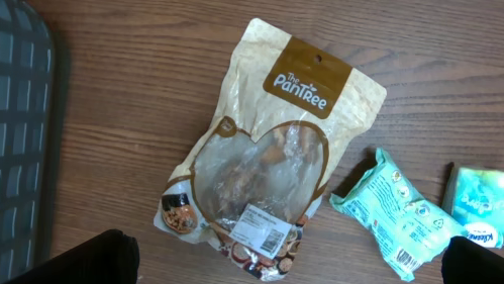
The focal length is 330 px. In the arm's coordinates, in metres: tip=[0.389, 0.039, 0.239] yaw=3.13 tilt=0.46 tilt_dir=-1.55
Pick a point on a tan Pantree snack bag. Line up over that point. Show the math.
Tan Pantree snack bag: at (300, 102)
Spot straight below the gripper: (289, 170)
Error right in the image ≈ 0.010 m
Error up in the image ≈ 0.064 m
Image right, in the arm's axes = (cos(yaw), sin(yaw)) = (cos(3.13), sin(3.13)) = (-1.000, 0.012)
Image up, in the arm's axes = (-sin(yaw), cos(yaw)) = (-0.012, -1.000)
Move = error right × image right + error up × image up = 0.010 × (-1.000, 0.012) + 0.064 × (-0.012, -1.000) = (-0.011, -0.064) m
Goal = tip + move = (0.389, 0.039) + (-0.011, -0.064) = (0.378, -0.025) m
Length of the move = √((-0.011)² + (-0.064)²) = 0.065 m
Lined up before moving (within 0.02 m)? 0.065 ≥ 0.02, so no
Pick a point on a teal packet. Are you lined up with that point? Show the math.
Teal packet: at (412, 228)
Spot straight below the gripper: (289, 170)
Error right in the image ≈ 0.118 m
Error up in the image ≈ -0.054 m
Image right, in the arm's axes = (cos(yaw), sin(yaw)) = (cos(3.13), sin(3.13)) = (-1.000, 0.012)
Image up, in the arm's axes = (-sin(yaw), cos(yaw)) = (-0.012, -1.000)
Move = error right × image right + error up × image up = 0.118 × (-1.000, 0.012) + (-0.054) × (-0.012, -1.000) = (-0.117, 0.055) m
Goal = tip + move = (0.389, 0.039) + (-0.117, 0.055) = (0.272, 0.094) m
Length of the move = √((-0.117)² + 0.055²) = 0.129 m
Lined up (within 0.02 m)? 0.129 ≥ 0.02, so no
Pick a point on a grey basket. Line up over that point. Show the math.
Grey basket: at (8, 52)
Spot straight below the gripper: (289, 170)
Error right in the image ≈ -0.216 m
Error up in the image ≈ 0.096 m
Image right, in the arm's axes = (cos(yaw), sin(yaw)) = (cos(3.13), sin(3.13)) = (-1.000, 0.012)
Image up, in the arm's axes = (-sin(yaw), cos(yaw)) = (-0.012, -1.000)
Move = error right × image right + error up × image up = -0.216 × (-1.000, 0.012) + 0.096 × (-0.012, -1.000) = (0.215, -0.099) m
Goal = tip + move = (0.389, 0.039) + (0.215, -0.099) = (0.604, -0.060) m
Length of the move = √(0.215² + (-0.099)²) = 0.237 m
Lined up before moving (within 0.02 m)? 0.237 ≥ 0.02, so no
